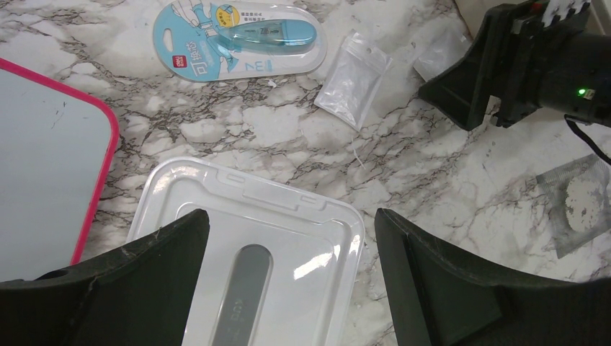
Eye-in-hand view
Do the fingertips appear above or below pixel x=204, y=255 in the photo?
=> The fingertips appear above pixel x=204, y=255 in the photo.
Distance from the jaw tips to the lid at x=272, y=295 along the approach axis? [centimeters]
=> That'd be 2.1cm.
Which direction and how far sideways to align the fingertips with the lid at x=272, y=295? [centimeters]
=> Something like 2.6cm to the left.
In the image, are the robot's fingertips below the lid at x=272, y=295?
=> No.
